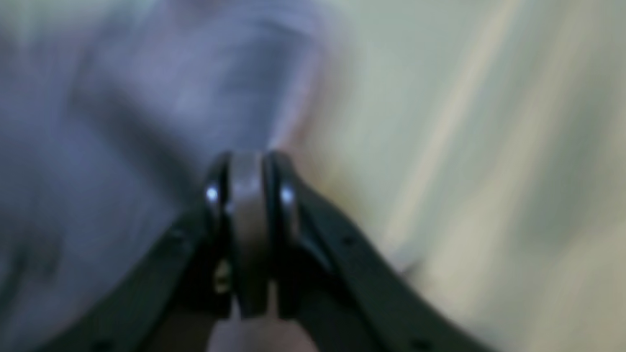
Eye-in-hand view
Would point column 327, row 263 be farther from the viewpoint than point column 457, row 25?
no
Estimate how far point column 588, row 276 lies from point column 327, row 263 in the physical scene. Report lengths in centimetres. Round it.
19
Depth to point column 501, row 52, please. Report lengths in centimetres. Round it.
23
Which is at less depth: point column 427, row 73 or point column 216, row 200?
point column 216, row 200
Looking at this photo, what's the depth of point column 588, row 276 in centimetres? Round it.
21
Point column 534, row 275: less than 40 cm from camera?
yes
